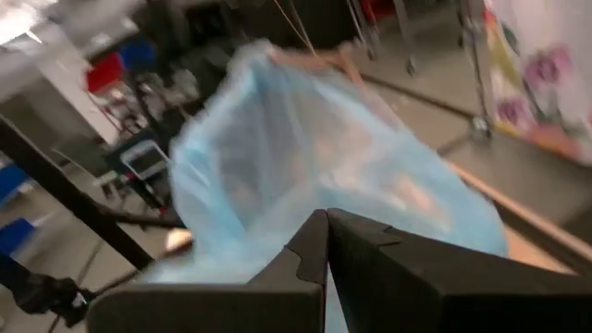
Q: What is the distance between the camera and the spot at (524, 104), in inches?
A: 52.2 inches.
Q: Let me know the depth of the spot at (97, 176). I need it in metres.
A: 2.624 metres.
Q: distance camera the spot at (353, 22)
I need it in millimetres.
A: 4353 millimetres.
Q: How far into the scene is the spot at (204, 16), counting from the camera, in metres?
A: 0.291 metres.
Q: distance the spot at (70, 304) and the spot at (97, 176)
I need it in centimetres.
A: 220.1 centimetres.
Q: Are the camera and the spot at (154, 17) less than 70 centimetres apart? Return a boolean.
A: True
